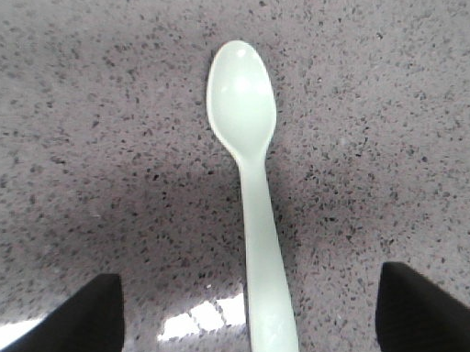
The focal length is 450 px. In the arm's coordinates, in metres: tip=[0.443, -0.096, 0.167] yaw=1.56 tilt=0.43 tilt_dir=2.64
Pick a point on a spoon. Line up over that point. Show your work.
Spoon: pixel (239, 95)
Going straight down, the gripper lands at: (199, 250)
Gap right in the picture ≈ 0.016 m
Gap up in the picture ≈ 0.073 m
Picture right, in the arm's axes = (cos(yaw), sin(yaw)) = (cos(1.56), sin(1.56)) = (0.011, 1.000)
Picture up, in the arm's axes = (-sin(yaw), cos(yaw)) = (-1.000, 0.011)
Move = gap right * picture right + gap up * picture up = 0.016 * (0.011, 1.000) + 0.073 * (-1.000, 0.011) = (-0.073, 0.017) m
Goal = tip + move = (0.443, -0.096) + (-0.073, 0.017) = (0.370, -0.079) m
Distance to move = sqrt((-0.073)^2 + 0.017^2) = 0.075 m
Lined up before the move (within 0.02 m)? 0.075 >= 0.02, so no
